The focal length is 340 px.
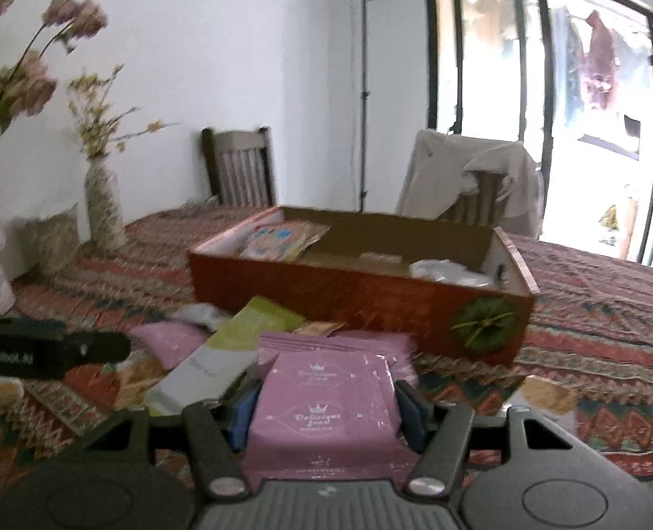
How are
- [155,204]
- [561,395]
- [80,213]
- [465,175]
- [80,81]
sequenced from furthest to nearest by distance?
1. [465,175]
2. [155,204]
3. [80,213]
4. [80,81]
5. [561,395]

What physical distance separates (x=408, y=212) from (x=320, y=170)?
33.43 inches

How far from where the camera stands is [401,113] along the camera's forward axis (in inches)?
72.30

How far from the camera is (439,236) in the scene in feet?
1.511

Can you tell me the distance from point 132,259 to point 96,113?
0.328 metres

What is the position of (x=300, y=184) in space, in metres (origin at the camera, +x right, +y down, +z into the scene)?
(-0.132, -0.423, 1.733)

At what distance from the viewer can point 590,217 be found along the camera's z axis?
2854 mm

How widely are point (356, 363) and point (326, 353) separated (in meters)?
0.015

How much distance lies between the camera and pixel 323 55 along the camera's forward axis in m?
1.726

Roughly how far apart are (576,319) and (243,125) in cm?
120.1

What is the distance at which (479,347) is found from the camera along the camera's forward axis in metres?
0.262

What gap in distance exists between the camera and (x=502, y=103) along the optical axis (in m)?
1.730

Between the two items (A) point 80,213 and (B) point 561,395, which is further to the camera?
(A) point 80,213

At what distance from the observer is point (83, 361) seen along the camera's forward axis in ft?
0.461

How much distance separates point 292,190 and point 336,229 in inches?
47.25

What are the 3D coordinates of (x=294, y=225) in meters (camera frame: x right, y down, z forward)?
(-0.040, -0.050, 0.422)

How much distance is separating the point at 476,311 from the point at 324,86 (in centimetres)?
193.1

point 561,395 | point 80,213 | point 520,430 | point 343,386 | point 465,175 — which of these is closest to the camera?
point 520,430

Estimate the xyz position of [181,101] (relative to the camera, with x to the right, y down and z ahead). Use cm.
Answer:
(-41.8, -49.4, 85.0)

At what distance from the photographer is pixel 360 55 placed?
1.621m

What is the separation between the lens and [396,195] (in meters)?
1.966

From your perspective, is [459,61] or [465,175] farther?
[459,61]
